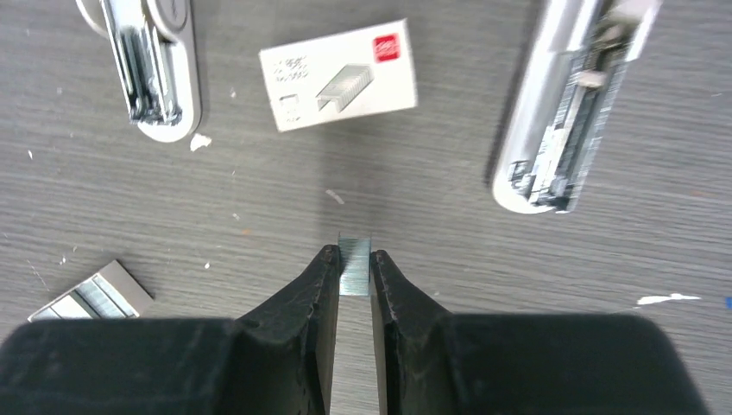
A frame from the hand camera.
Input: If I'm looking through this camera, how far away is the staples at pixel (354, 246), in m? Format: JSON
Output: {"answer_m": 0.146}
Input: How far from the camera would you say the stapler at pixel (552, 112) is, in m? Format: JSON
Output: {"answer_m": 0.136}
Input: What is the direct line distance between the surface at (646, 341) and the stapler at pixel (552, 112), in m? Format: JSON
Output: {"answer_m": 0.122}
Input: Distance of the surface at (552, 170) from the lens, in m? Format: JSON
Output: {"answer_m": 0.142}
